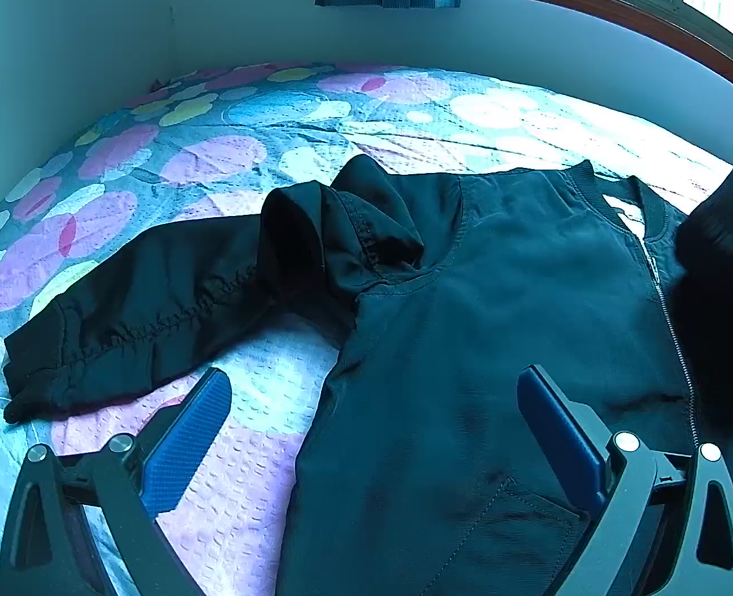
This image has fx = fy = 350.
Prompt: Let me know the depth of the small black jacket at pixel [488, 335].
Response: 20.0 cm

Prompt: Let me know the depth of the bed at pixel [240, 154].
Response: 36.9 cm

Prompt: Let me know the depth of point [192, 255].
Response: 23.4 cm

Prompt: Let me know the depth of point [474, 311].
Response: 21.0 cm

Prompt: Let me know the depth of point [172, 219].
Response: 28.9 cm

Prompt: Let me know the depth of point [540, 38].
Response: 54.9 cm

